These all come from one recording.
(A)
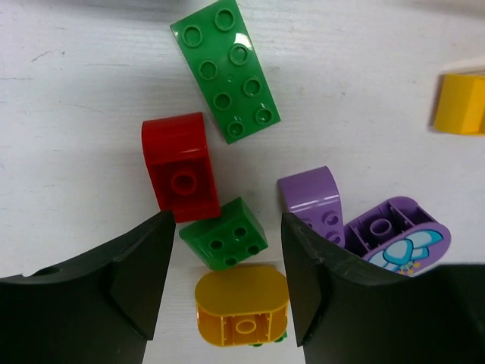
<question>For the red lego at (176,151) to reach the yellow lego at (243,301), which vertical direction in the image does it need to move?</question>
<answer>Down.</answer>
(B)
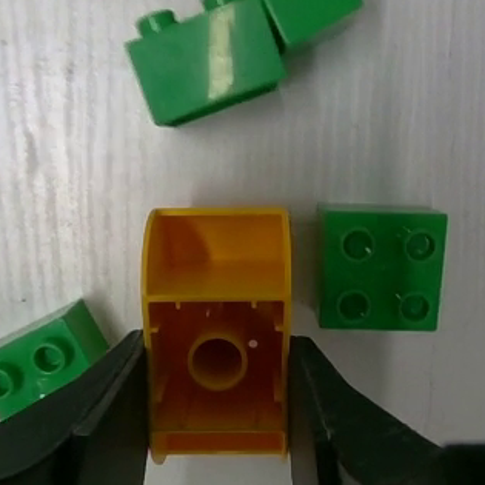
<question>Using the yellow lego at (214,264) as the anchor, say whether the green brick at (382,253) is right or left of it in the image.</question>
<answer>Right.</answer>
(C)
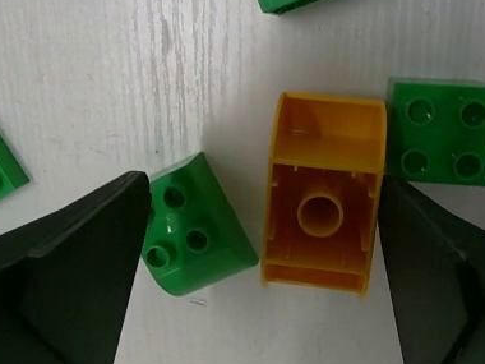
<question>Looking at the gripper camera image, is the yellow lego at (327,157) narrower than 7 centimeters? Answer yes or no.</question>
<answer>Yes.</answer>
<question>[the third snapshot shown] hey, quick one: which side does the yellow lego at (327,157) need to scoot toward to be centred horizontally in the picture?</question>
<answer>Left.</answer>
